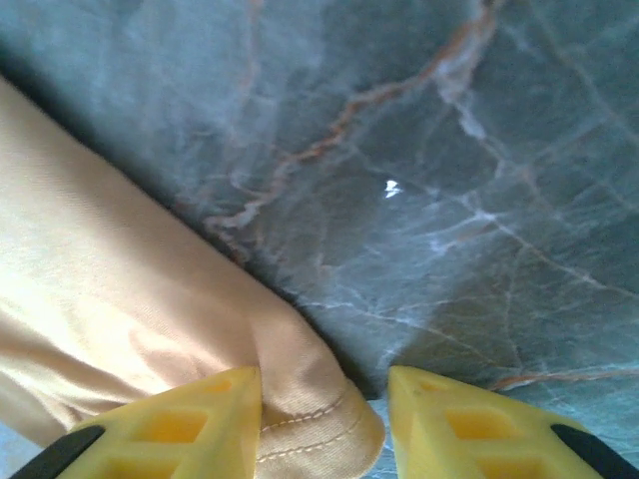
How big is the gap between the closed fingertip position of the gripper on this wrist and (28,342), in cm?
8.9

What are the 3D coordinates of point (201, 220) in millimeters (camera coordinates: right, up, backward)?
(-23, 3, -74)

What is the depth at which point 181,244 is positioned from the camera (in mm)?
77

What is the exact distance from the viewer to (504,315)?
69 mm

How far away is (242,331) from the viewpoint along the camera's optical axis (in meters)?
0.083

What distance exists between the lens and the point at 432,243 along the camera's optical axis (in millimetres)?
62

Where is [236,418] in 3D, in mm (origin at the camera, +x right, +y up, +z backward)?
(-15, -31, -67)

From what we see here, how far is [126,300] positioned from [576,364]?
3.61 inches

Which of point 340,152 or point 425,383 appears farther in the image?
point 425,383

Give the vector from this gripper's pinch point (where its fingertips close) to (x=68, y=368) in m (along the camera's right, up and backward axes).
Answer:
(-0.077, -0.005, -0.023)

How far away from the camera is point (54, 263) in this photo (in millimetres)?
85

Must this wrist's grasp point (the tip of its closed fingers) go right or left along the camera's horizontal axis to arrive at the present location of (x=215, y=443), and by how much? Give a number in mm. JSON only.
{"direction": "left", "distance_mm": 17}

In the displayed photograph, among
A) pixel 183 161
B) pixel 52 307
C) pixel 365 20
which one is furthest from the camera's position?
pixel 52 307

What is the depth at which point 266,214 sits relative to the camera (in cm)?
6.8

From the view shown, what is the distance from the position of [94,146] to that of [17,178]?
0.053 feet

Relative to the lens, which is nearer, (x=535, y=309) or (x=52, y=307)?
(x=535, y=309)

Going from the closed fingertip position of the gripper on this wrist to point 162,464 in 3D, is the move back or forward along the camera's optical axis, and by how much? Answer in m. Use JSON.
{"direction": "back", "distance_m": 0.035}

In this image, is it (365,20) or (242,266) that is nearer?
(365,20)

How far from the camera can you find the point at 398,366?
86 millimetres

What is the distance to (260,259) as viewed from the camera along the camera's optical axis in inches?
3.03

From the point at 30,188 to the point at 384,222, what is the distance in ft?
0.213

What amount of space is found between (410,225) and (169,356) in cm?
7.0

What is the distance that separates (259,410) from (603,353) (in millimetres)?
67

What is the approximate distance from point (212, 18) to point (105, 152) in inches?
1.36

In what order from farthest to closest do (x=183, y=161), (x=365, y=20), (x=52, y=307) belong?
1. (x=52, y=307)
2. (x=183, y=161)
3. (x=365, y=20)

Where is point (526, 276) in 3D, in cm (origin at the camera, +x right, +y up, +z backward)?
(3.2, -0.6, -6.1)

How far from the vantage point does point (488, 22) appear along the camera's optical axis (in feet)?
0.132
